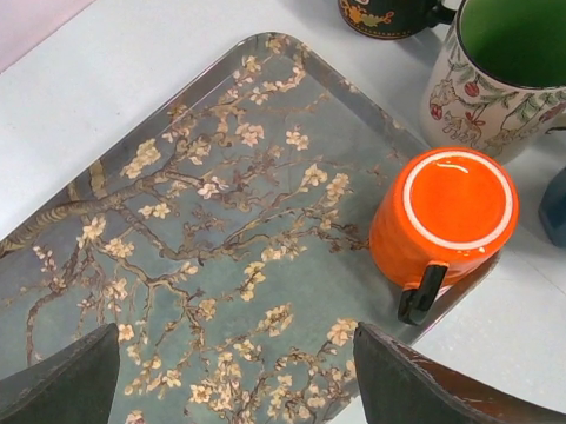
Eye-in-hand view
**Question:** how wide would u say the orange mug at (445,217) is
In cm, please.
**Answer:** Maybe 7.8 cm.

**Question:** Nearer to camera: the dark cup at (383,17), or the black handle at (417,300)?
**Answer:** I'd say the black handle.

